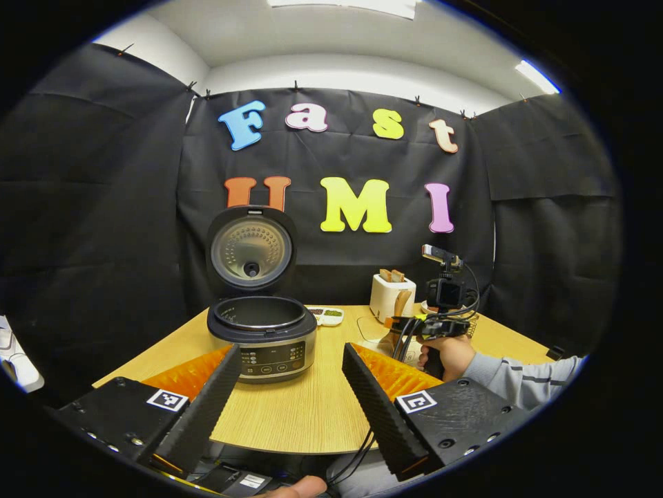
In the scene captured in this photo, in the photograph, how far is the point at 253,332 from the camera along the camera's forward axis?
35.3cm

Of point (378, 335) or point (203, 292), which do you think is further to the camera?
point (203, 292)

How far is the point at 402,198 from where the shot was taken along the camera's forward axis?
1007 mm

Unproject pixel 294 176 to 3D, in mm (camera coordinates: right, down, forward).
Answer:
(-164, -382, 965)

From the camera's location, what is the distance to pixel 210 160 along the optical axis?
2.938 ft

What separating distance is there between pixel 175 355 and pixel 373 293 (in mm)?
726

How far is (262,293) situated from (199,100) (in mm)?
1302

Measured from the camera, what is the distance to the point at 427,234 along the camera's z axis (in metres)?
1.00

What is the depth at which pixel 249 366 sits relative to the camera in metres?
0.33

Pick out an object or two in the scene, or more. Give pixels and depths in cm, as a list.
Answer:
- rice cooker (262, 339): 33.8 cm

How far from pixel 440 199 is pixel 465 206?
0.16m

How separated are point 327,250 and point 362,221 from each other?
0.730ft

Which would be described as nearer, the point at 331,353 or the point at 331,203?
the point at 331,353

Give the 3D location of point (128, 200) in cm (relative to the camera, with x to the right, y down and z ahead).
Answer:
(-81.4, -23.4, 59.4)

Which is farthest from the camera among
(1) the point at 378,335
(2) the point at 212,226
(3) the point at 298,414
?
(1) the point at 378,335

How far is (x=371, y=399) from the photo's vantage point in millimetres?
90

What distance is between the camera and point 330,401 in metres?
0.32

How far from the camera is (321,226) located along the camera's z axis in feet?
3.23
